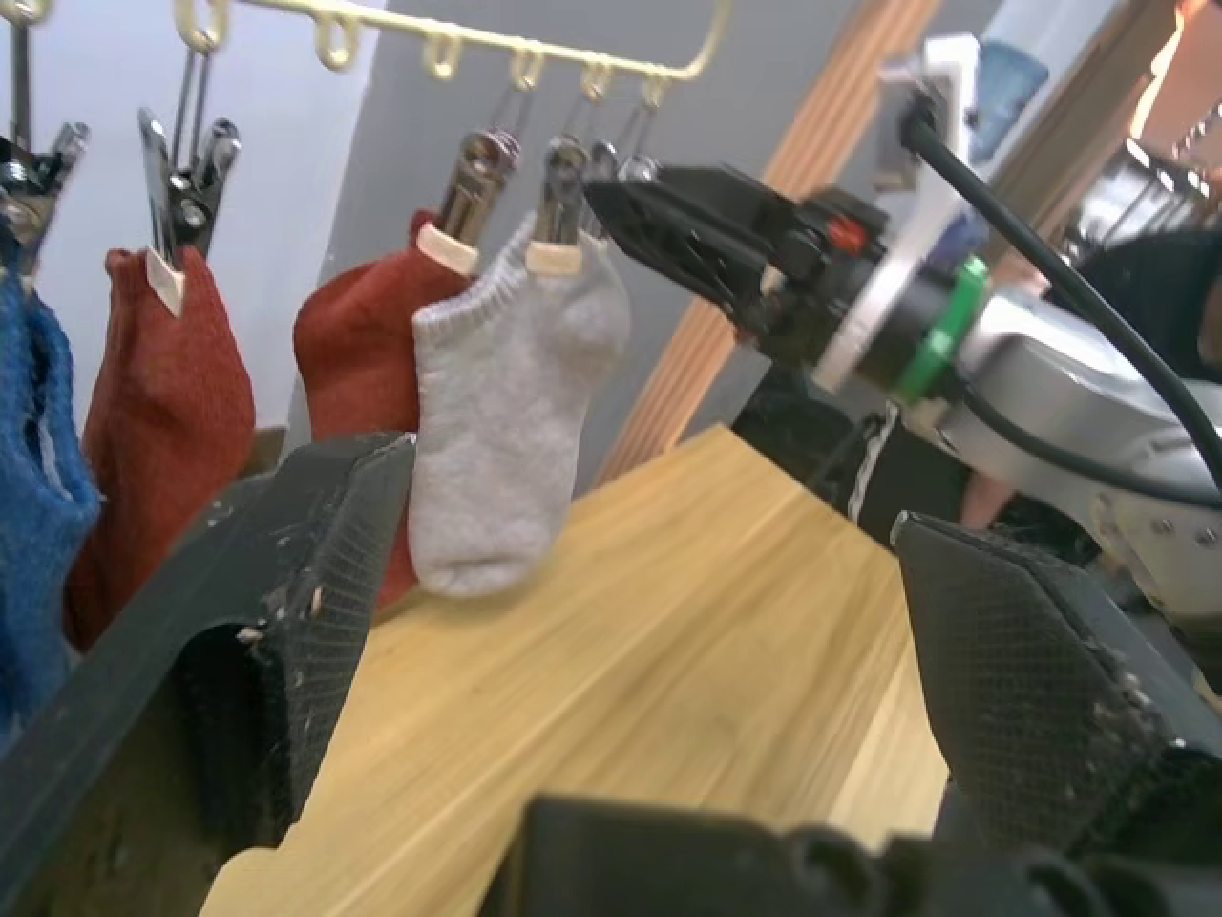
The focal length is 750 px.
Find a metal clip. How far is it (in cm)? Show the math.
Position in the image: (558, 220)
Opposite edges: (554, 244), (572, 137)
Span in pixels = √((572 - 554)² + (244 - 137)²) = 109 px
Actual span ≈ 3.5 cm
Depth = focal length × actual span / span in pixels = 750 × 3.5 / 109 = 24.1 cm
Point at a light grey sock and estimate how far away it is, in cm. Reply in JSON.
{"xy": [516, 354], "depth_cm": 29.3}
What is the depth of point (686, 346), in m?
0.603
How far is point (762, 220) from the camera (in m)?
0.258
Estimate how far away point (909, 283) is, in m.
0.244
